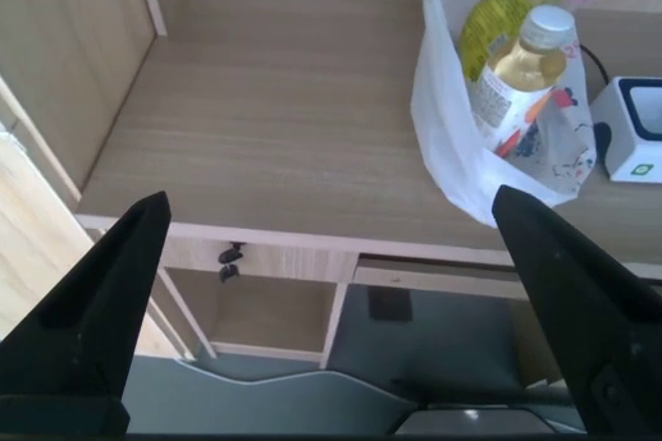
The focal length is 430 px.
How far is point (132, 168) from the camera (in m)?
0.502
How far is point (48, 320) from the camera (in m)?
0.084
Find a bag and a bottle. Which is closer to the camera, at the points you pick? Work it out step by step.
Bag: pixel (544, 169), depth ≈ 46.8 cm
Bottle: pixel (525, 68), depth ≈ 39.3 cm
Compare the depths: 39.3 < 46.8
Closer to the camera: bottle
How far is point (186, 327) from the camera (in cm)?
94.4
